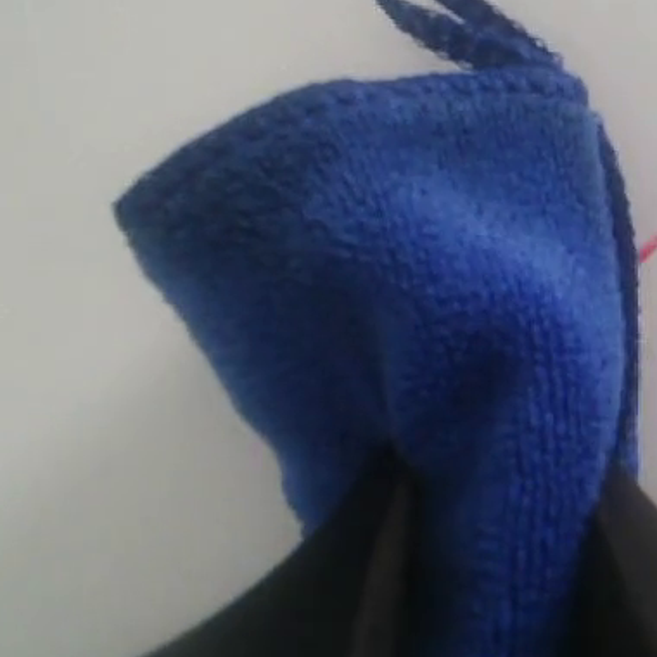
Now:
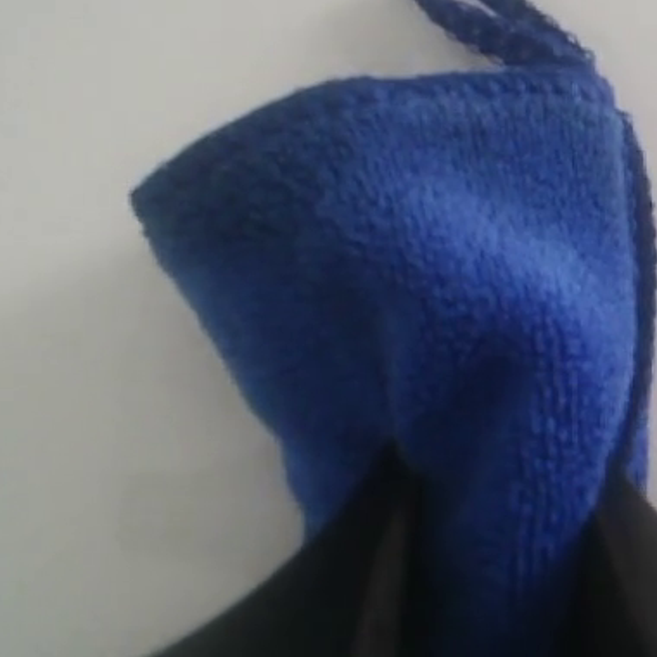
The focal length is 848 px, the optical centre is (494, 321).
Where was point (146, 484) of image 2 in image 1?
out of view
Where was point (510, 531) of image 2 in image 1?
moved
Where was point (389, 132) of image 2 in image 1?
moved
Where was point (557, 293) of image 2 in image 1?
moved
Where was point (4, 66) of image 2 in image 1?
out of view
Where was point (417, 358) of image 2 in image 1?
moved
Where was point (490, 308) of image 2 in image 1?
moved
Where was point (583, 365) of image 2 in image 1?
moved
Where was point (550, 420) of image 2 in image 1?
moved
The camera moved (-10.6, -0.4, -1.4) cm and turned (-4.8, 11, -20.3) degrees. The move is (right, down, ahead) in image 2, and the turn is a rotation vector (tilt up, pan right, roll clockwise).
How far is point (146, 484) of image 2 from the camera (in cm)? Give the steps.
In image 1: out of view, so can't triangulate
Depth by eye ≈ 14.6 cm
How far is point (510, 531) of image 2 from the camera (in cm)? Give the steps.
In image 1: it moved, so can't triangulate
Depth by eye ≈ 9.8 cm
